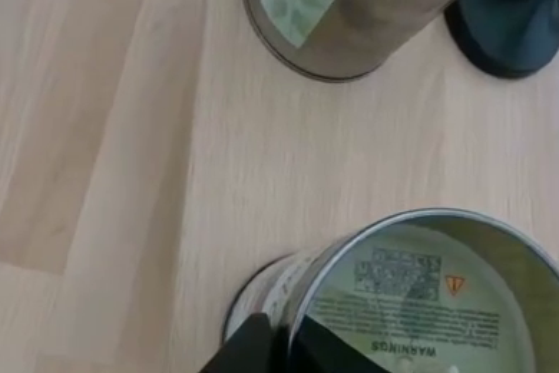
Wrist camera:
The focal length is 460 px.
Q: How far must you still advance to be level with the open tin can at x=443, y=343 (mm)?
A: 13
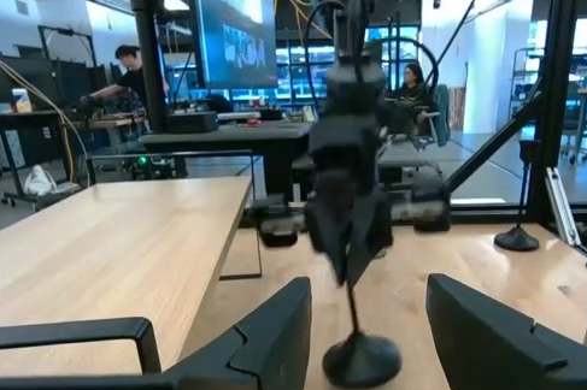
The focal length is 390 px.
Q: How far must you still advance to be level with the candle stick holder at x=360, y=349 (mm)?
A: 195
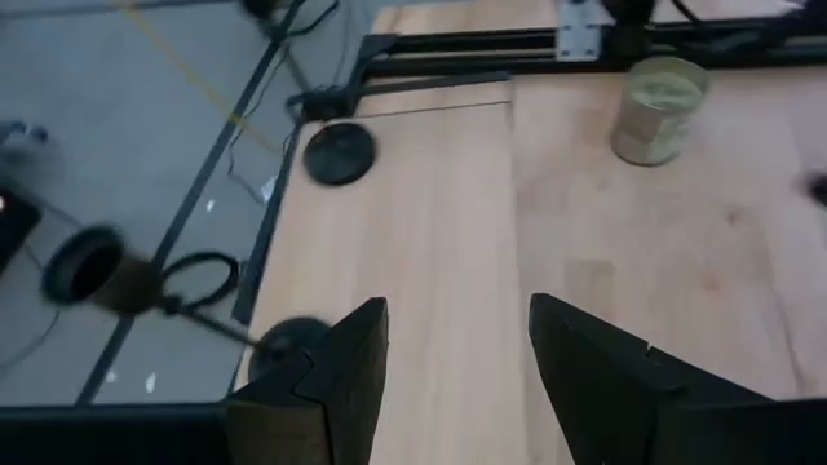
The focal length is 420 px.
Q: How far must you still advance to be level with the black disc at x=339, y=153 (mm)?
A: 266
